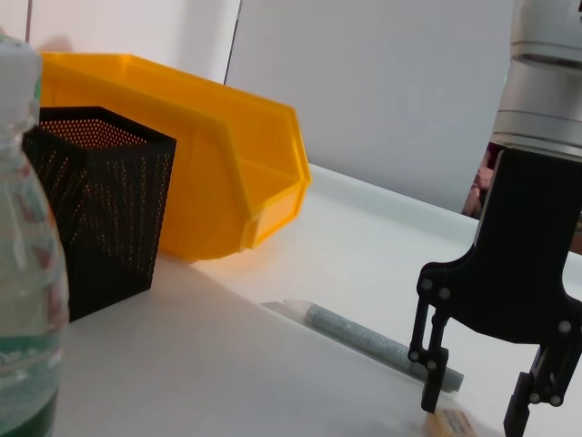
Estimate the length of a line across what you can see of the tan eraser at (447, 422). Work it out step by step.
Actual size ≈ 2.5 cm
Opposite edges: (426, 422), (468, 422)
Size in the image = 468 - 426 = 42 px
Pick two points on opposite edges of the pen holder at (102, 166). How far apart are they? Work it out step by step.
Actual size ≈ 12.8 cm
Opposite edges: (88, 108), (140, 292)
Size in the image = sqrt((140 - 88)^2 + (292 - 108)^2) = 191 px
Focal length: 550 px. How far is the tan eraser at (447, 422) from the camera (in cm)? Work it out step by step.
Distance from the camera = focal length * actual size / size in the image = 550 * 2.5 / 42 = 32.7 cm
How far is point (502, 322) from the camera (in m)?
0.265
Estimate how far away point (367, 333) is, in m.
0.385
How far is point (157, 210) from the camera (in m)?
0.359
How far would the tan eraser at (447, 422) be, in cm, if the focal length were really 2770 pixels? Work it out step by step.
Distance from the camera = focal length * actual size / size in the image = 2770 * 2.5 / 42 = 164.9 cm
